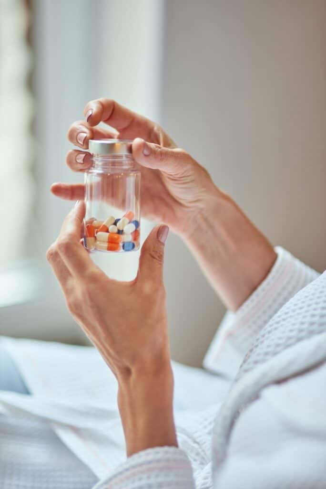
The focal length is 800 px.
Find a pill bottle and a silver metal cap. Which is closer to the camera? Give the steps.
Pill bottle: at (112, 198), depth ~ 76.9 cm
Silver metal cap: at (110, 146), depth ~ 69.2 cm
Compare the depths: 69.2 < 76.9
Answer: silver metal cap
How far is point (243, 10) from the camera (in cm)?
102.8
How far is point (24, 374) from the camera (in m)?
0.899
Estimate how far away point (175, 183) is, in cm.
78.3
